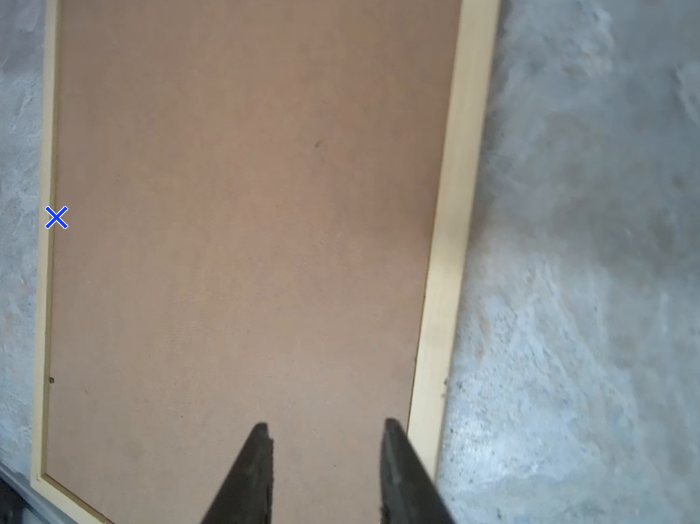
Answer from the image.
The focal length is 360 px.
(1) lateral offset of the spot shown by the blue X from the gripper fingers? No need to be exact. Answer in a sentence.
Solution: The lateral move that lines the hand up with the spot shown by the blue X is 232 mm to the left.
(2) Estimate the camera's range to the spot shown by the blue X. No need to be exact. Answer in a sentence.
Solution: The spot shown by the blue X has a depth from the camera of 317 mm.
